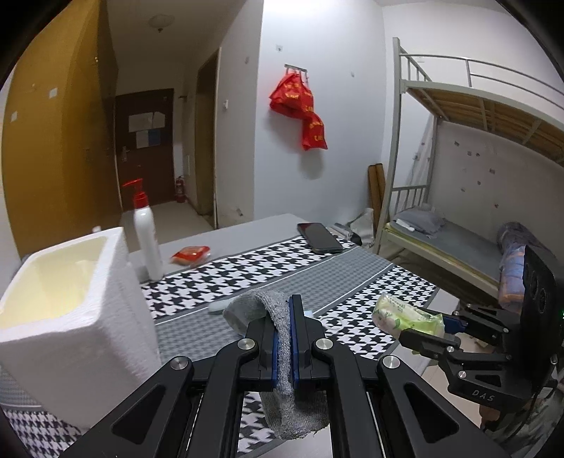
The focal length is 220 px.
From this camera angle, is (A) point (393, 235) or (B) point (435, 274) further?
(B) point (435, 274)

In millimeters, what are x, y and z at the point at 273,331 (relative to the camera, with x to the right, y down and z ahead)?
(-4, 36, 85)

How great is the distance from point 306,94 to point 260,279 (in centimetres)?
138.5

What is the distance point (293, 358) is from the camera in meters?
0.07

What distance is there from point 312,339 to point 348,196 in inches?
85.20

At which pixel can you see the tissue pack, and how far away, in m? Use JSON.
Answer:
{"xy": [405, 313], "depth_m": 0.165}

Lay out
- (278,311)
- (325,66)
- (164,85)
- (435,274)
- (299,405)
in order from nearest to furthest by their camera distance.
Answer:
(299,405)
(278,311)
(325,66)
(435,274)
(164,85)

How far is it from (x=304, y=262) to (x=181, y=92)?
3887 millimetres

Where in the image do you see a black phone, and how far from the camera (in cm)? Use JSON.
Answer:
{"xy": [319, 237], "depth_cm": 55.8}

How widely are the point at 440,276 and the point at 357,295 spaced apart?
171.9 centimetres

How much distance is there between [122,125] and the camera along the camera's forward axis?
93.27 inches

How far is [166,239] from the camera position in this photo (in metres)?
2.19

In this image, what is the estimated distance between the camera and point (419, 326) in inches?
6.11

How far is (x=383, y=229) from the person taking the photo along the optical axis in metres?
1.42

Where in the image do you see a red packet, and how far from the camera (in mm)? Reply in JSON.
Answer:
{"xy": [190, 254], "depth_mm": 436}

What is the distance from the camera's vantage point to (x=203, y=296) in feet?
1.17

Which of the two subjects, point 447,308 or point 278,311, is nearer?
point 278,311

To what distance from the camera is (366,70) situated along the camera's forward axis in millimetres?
1531

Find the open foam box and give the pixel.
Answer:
(71, 309)

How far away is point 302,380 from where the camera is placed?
0.212 feet

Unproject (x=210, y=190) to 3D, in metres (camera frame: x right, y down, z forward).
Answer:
(-0.967, -0.727, 2.690)

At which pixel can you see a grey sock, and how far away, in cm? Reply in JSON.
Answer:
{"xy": [257, 309], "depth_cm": 10.5}

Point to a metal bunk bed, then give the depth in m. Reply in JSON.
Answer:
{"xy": [470, 239], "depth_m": 1.313}
